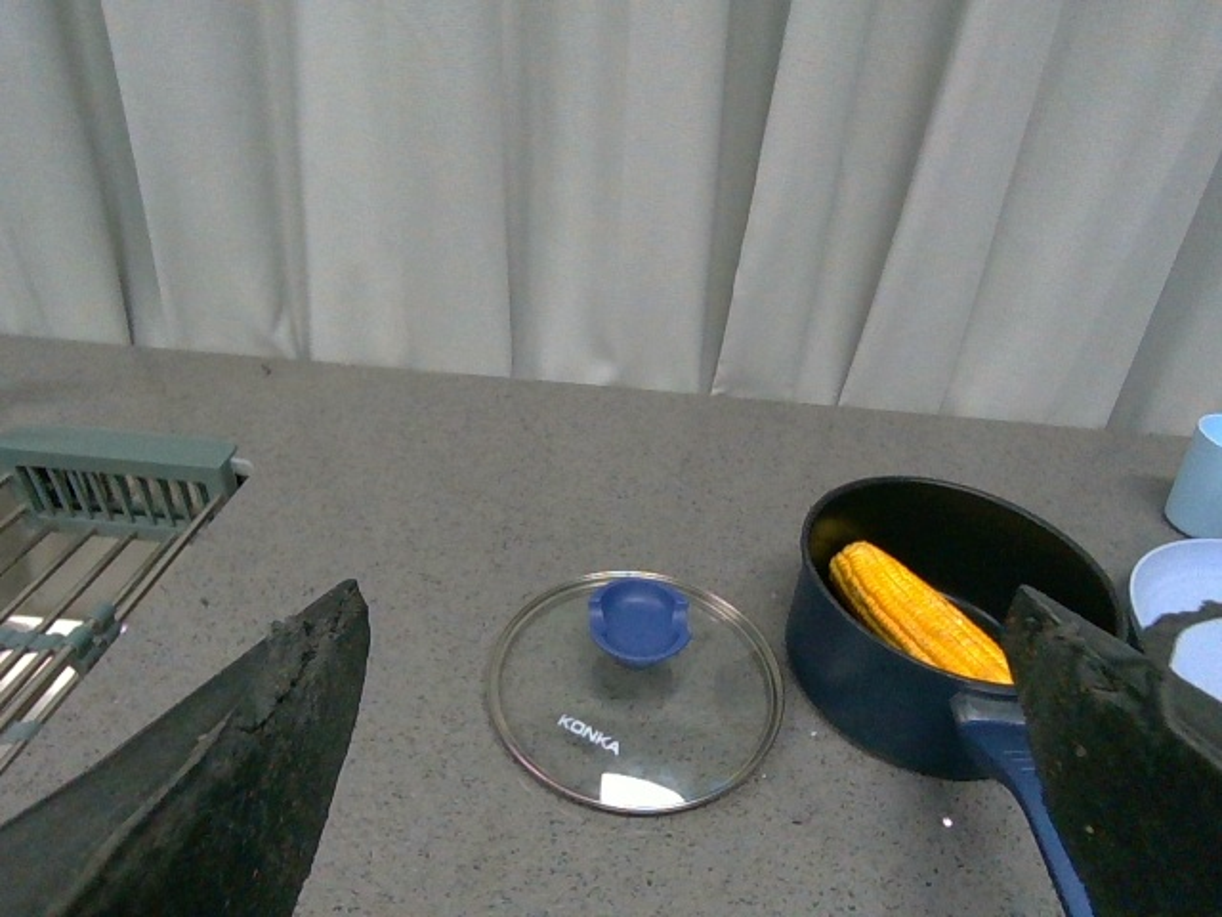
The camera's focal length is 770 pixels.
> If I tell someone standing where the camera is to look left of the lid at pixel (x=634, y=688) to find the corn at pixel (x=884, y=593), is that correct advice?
no
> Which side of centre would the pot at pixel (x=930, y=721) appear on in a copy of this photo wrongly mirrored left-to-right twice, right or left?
right
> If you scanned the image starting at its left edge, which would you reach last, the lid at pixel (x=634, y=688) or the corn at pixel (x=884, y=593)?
the corn
